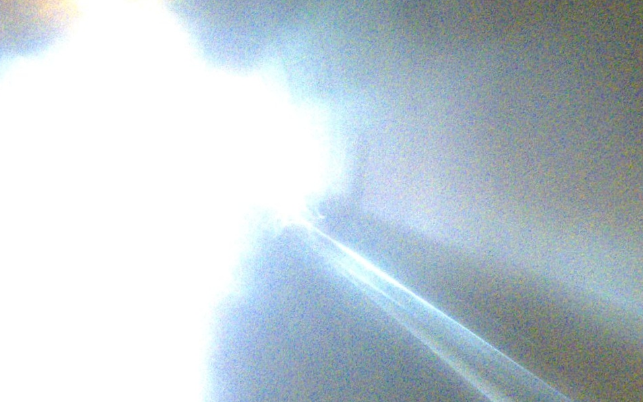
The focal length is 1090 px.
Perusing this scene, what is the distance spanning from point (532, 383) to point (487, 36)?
6.93 meters

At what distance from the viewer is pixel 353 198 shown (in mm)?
24224

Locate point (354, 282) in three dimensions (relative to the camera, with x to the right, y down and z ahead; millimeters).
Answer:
(362, 872, 12444)

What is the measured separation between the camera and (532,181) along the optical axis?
11.6m

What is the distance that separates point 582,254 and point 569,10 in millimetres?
2265

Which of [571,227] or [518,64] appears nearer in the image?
[571,227]

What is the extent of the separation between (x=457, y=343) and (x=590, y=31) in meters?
3.36

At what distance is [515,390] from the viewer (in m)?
7.28

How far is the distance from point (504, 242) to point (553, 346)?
4.32 metres

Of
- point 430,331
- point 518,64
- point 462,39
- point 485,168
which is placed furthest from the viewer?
point 462,39

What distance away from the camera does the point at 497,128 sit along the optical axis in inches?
525

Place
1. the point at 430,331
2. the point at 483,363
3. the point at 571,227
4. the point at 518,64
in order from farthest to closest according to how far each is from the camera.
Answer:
the point at 518,64 → the point at 571,227 → the point at 430,331 → the point at 483,363

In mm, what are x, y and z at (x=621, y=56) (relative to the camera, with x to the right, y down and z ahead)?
(2527, -1168, 9447)

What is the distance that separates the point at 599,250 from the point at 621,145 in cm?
87

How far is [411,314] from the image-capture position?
9903 millimetres

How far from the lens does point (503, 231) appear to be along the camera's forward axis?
41.1 feet

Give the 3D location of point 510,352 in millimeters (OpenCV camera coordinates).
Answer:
(1288, 989, 7723)

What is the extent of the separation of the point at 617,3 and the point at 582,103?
1.08 meters

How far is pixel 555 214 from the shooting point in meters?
10.6

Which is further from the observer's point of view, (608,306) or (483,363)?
(608,306)

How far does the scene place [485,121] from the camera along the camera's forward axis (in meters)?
13.6

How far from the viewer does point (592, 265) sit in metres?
9.73

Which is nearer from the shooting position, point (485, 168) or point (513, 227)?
point (513, 227)
